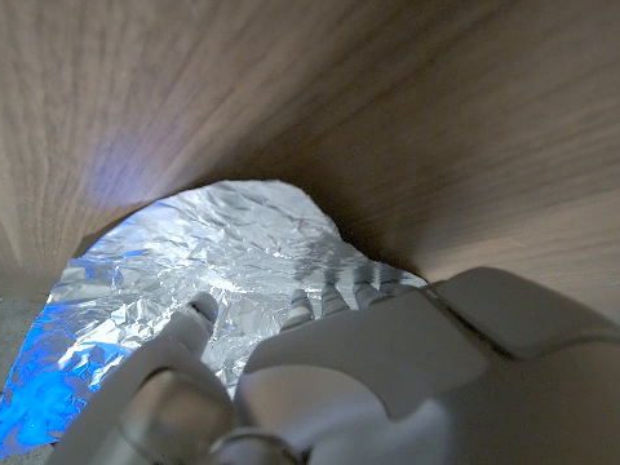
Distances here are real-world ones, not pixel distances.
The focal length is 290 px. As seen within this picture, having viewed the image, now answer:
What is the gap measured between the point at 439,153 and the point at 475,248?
2.51 inches

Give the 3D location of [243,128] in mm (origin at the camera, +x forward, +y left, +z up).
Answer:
(79, 19, 26)

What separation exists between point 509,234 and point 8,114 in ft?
0.565

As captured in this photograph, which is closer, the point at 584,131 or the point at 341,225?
the point at 584,131

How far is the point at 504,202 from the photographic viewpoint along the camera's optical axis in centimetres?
9.8

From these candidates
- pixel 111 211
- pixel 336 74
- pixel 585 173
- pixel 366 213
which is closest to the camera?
pixel 336 74

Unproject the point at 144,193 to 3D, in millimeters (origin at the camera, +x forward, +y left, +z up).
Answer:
(114, 69, 15)

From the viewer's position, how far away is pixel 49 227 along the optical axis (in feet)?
0.542

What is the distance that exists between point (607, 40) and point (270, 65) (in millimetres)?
60

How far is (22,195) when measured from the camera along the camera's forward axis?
12.9 centimetres

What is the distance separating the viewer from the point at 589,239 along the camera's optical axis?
0.113m

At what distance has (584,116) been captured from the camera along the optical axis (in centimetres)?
6.8

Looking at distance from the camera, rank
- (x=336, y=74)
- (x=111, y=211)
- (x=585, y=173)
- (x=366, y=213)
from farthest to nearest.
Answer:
(x=111, y=211), (x=366, y=213), (x=585, y=173), (x=336, y=74)

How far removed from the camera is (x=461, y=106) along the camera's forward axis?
0.068 meters

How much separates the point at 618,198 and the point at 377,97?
80mm

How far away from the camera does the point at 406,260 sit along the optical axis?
0.478ft

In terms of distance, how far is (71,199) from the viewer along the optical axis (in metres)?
0.128

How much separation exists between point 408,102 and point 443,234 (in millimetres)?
66

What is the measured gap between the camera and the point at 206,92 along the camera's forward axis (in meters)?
0.069

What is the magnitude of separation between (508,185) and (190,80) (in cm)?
9.2

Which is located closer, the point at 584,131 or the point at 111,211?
the point at 584,131

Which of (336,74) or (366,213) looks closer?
(336,74)

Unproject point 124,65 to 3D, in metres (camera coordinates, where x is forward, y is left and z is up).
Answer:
(0.064, 0.043, 0.035)
